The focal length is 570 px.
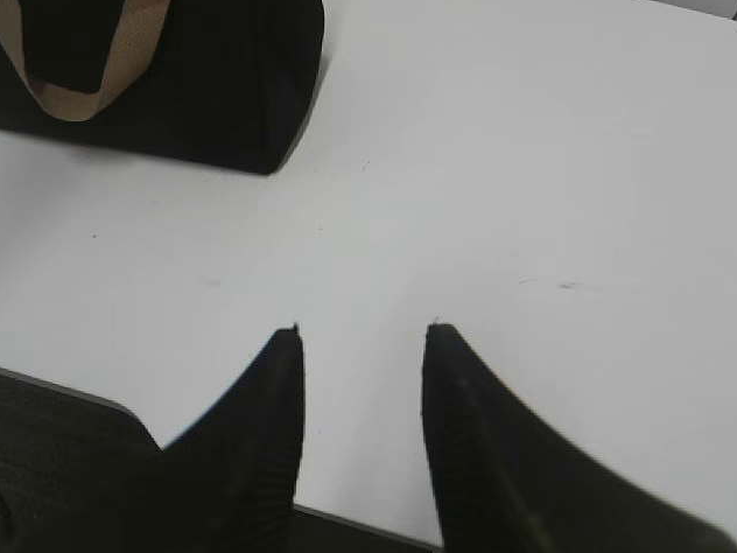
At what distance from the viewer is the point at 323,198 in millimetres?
412

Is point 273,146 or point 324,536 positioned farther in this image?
point 273,146

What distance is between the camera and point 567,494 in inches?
2.59

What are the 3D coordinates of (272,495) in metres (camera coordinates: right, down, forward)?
(-0.014, 0.032, 0.085)

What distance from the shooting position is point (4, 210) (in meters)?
0.391

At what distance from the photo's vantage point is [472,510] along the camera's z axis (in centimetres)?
8.0

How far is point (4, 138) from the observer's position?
16.64 inches

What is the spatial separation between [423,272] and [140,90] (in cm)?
22.1

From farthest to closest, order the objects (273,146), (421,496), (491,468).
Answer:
(273,146) → (421,496) → (491,468)

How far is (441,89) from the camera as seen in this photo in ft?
1.567

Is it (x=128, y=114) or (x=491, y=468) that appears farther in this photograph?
(x=128, y=114)

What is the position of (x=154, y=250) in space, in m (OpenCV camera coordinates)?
(-0.142, -0.018, 0.381)

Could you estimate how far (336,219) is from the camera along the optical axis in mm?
403

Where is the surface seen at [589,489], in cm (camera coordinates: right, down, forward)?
(2.5, 2.4, 6.7)

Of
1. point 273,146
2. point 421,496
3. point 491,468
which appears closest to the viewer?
point 491,468

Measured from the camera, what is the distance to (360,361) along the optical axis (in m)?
0.350

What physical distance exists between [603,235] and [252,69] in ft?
0.874

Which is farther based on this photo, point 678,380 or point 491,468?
point 678,380

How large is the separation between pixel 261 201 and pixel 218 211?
0.031 meters

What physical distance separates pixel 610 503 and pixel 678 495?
0.311m

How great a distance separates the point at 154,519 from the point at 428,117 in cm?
43.4

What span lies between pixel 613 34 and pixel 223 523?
0.582m

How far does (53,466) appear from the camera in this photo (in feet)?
3.188
